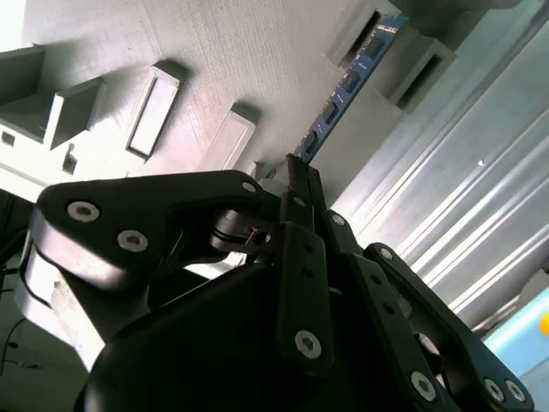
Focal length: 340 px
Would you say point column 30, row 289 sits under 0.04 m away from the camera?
no
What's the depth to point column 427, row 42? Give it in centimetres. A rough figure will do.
16 cm
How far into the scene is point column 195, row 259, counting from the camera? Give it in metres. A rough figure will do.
0.11 m
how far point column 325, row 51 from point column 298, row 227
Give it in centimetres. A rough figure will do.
12 cm
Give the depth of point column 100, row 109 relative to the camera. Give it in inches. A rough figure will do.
8 in
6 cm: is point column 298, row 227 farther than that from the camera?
yes
